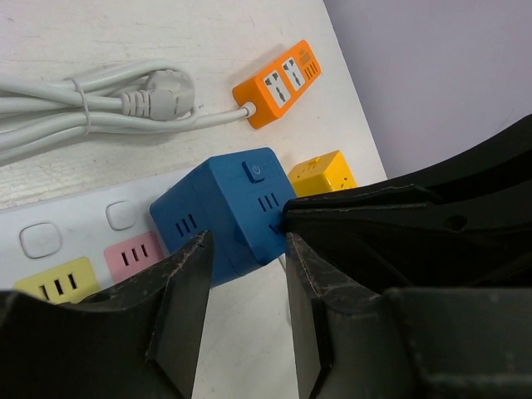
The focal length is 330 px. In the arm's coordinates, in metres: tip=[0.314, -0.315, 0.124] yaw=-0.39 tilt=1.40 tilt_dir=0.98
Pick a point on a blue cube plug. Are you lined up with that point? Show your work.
Blue cube plug: pixel (229, 208)
Going straight down, the gripper lands at: (238, 241)
Error right in the image ~ -0.007 m
Error up in the image ~ 0.015 m
Image right, in the arm's axes = (cos(yaw), sin(yaw)) = (cos(-0.39), sin(-0.39)) = (0.925, -0.380)
Image up, in the arm's axes = (-sin(yaw), cos(yaw)) = (0.380, 0.925)
Move = error right * image right + error up * image up = -0.007 * (0.925, -0.380) + 0.015 * (0.380, 0.925) = (-0.001, 0.017) m
New position = tip + move = (0.314, -0.315) + (-0.001, 0.017) = (0.313, -0.298) m
Distance to move = sqrt((-0.001)**2 + 0.017**2) = 0.017 m
Lined up (within 0.02 m)? 0.017 < 0.02, so yes
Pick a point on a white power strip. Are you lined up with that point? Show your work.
White power strip: pixel (75, 249)
Going straight down, the gripper lands at: (238, 241)
Error right in the image ~ -0.047 m
Error up in the image ~ -0.002 m
Image right, in the arm's axes = (cos(yaw), sin(yaw)) = (cos(-0.39), sin(-0.39)) = (0.925, -0.380)
Image up, in the arm's axes = (-sin(yaw), cos(yaw)) = (0.380, 0.925)
Move = error right * image right + error up * image up = -0.047 * (0.925, -0.380) + (-0.002) * (0.380, 0.925) = (-0.044, 0.016) m
New position = tip + move = (0.314, -0.315) + (-0.044, 0.016) = (0.270, -0.299) m
Distance to move = sqrt((-0.044)**2 + 0.016**2) = 0.047 m
Lined up (within 0.02 m)? 0.047 >= 0.02, so no
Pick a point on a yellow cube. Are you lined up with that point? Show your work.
Yellow cube: pixel (320, 174)
Going straight down, the gripper lands at: (238, 241)
Error right in the image ~ 0.145 m
Error up in the image ~ 0.110 m
Image right, in the arm's axes = (cos(yaw), sin(yaw)) = (cos(-0.39), sin(-0.39)) = (0.925, -0.380)
Image up, in the arm's axes = (-sin(yaw), cos(yaw)) = (0.380, 0.925)
Move = error right * image right + error up * image up = 0.145 * (0.925, -0.380) + 0.110 * (0.380, 0.925) = (0.176, 0.047) m
New position = tip + move = (0.314, -0.315) + (0.176, 0.047) = (0.490, -0.268) m
Distance to move = sqrt(0.176**2 + 0.047**2) = 0.182 m
Lined up (within 0.02 m)? 0.182 >= 0.02, so no
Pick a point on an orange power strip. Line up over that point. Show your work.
Orange power strip: pixel (278, 83)
Going straight down, the gripper lands at: (238, 241)
Error right in the image ~ 0.104 m
Error up in the image ~ 0.209 m
Image right, in the arm's axes = (cos(yaw), sin(yaw)) = (cos(-0.39), sin(-0.39)) = (0.925, -0.380)
Image up, in the arm's axes = (-sin(yaw), cos(yaw)) = (0.380, 0.925)
Move = error right * image right + error up * image up = 0.104 * (0.925, -0.380) + 0.209 * (0.380, 0.925) = (0.176, 0.154) m
New position = tip + move = (0.314, -0.315) + (0.176, 0.154) = (0.490, -0.161) m
Distance to move = sqrt(0.176**2 + 0.154**2) = 0.234 m
Lined up to begin with (within 0.02 m)? 0.234 >= 0.02, so no
